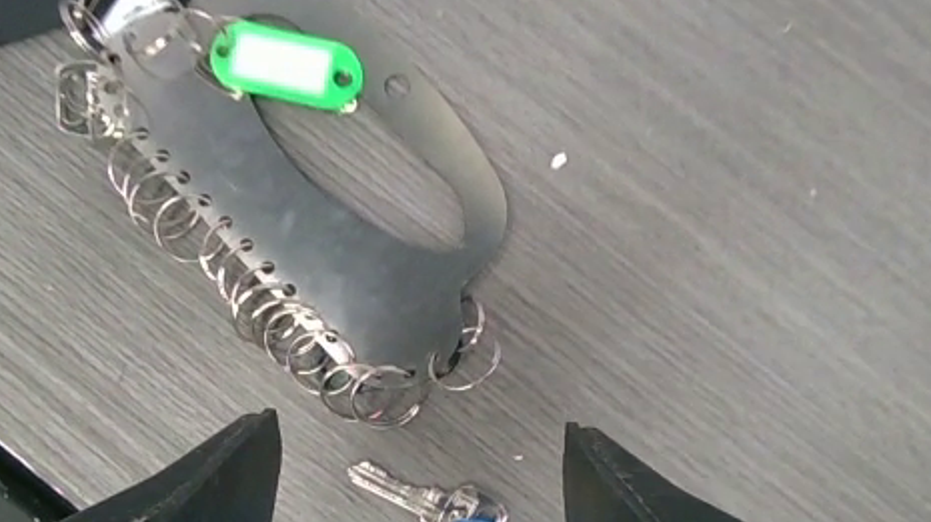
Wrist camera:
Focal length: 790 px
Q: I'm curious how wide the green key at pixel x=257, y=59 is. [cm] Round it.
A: 2 cm
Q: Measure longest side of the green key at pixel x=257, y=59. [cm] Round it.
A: 5 cm
